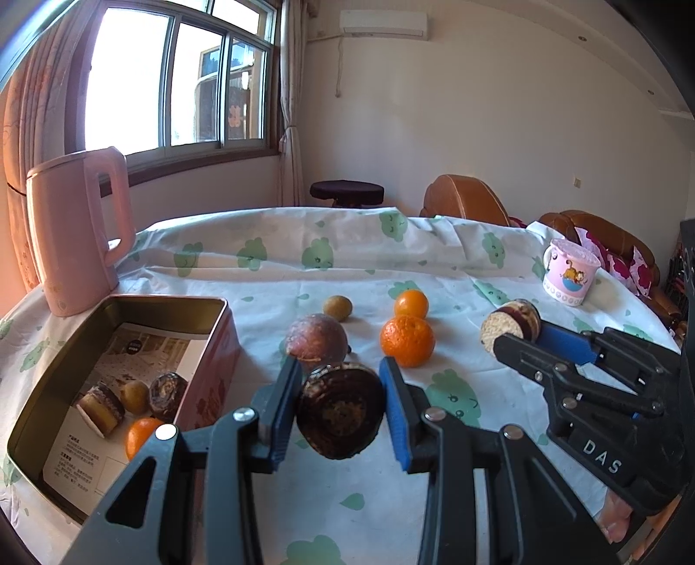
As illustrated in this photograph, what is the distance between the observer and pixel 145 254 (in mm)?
326

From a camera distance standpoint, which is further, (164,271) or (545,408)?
(164,271)

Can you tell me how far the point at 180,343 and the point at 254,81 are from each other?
2.31 m

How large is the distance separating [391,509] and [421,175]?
99.10 inches

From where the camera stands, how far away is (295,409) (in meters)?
0.10

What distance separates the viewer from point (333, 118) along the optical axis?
2.06 meters

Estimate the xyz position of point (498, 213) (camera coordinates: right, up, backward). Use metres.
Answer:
(0.787, 0.419, -1.107)

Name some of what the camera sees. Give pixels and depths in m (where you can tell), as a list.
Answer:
- brown round fruit (316,337): 0.182 m
- tablecloth (348,261): 0.361 m
- open tin (217,361): 0.166 m
- pink kettle (74,235)
- small greenish fruit (338,308): 0.257 m

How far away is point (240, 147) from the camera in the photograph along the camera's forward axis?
1.63 m

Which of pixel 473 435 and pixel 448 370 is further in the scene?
pixel 448 370

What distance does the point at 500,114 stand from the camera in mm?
1692

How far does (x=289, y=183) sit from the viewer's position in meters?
2.13

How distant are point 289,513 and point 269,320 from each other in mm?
180

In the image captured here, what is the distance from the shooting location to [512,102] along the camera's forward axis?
1589mm

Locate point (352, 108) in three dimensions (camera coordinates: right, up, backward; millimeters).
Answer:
(110, 1731, -1980)

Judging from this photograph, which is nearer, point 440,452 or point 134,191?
point 440,452

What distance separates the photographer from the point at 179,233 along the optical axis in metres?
0.34

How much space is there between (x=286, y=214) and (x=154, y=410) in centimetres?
31.4
